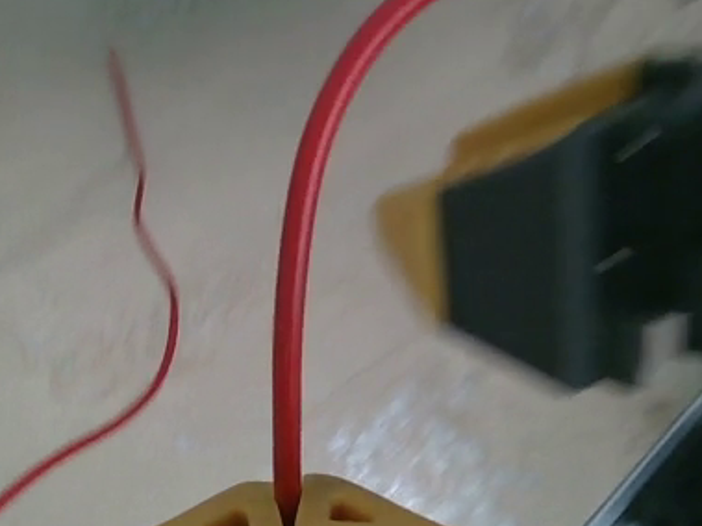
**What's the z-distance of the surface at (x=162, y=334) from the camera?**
Relative to the camera, the surface at (x=162, y=334) sits at a depth of 35.0 cm.

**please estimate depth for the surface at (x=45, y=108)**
Seen from the camera, the surface at (x=45, y=108) lies at a depth of 34.9 cm.

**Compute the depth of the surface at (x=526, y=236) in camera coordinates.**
The estimated depth of the surface at (x=526, y=236) from the camera is 16.0 cm.

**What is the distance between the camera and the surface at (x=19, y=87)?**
In this image, the depth of the surface at (x=19, y=87) is roughly 34.6 cm.

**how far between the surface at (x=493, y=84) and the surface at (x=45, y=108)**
The distance of the surface at (x=493, y=84) from the surface at (x=45, y=108) is about 27.3 cm.

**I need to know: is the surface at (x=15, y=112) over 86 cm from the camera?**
no

